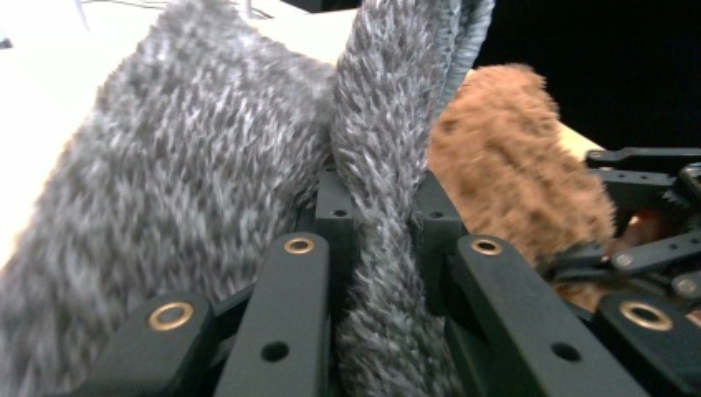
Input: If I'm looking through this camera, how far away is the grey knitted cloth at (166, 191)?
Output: 11.1 centimeters
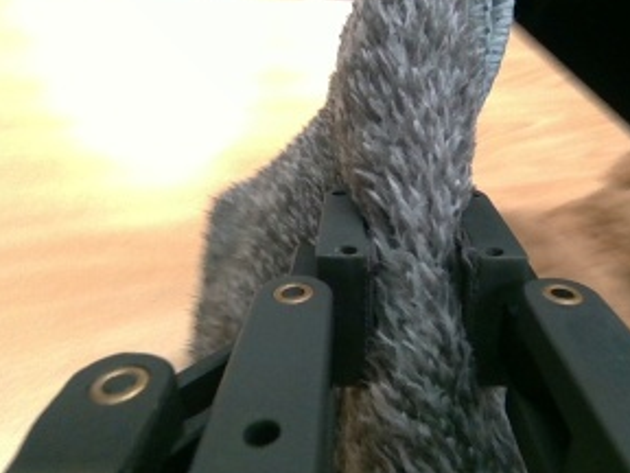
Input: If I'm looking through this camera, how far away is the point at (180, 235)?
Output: 26.2 centimeters
